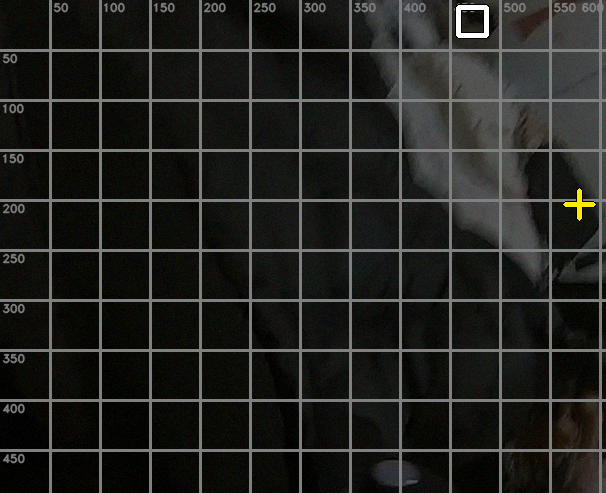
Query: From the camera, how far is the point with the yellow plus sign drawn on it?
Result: 5.2 ft
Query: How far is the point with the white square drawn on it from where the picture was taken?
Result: 5.9 ft
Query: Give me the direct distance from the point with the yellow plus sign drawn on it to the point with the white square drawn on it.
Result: 2.6 ft
